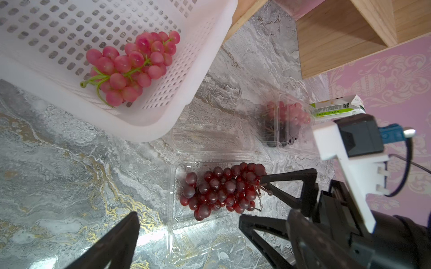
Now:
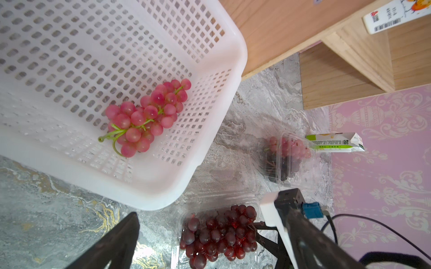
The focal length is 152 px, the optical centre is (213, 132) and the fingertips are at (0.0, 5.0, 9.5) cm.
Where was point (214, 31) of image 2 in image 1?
out of view
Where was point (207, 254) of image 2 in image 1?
[210, 202]
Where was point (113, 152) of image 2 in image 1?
[97, 98]
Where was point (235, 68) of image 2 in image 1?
[223, 12]
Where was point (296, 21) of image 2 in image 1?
out of view
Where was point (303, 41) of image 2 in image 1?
out of view
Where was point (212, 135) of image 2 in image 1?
[201, 75]
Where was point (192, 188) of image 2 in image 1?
[187, 149]
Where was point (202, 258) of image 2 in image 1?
[205, 206]
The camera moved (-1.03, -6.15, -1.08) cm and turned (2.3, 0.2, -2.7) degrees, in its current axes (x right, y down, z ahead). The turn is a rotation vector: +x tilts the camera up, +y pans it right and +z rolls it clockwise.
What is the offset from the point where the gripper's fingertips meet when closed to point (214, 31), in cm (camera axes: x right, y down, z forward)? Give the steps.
Match in image 1: out of view, so can't triangulate
Depth by eye ≈ 24.2 cm
Right of the camera ≈ 0.0 cm
Down from the camera ≈ -15.1 cm
Offset = (right, down, depth) − fingertips = (0.0, -15.1, 24.2) − (0.0, 5.0, 9.5) = (0.0, -20.1, 14.7) cm
Between the fingers? no
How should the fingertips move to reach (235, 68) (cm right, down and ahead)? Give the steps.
Match in image 1: (223, 12)
Lens distortion: small
Without the rotation = (223, 12) rotated by (-2.3, -0.2, 2.7) degrees = (228, 22)
Parallax in y = 22 − 68 = -46 px
Pixels from centre = 22 − 132 = -110 px
Depth = (focal length × move down − pixels from centre × move ahead) ÷ parallax = (152 × (-6.15) − (-110) × (-1.08)) ÷ (-46) = (-934.8 − 118.8) ÷ (-46) = -1053.6 ÷ (-46) = 22.9 cm
Right of the camera ≈ 3.3 cm
Down from the camera ≈ -9.0 cm
Offset = (right, down, depth) − fingertips = (3.3, -9.0, 22.9) − (0.0, 5.0, 9.5) = (3.3, -14.0, 13.4) cm
Between the fingers? no
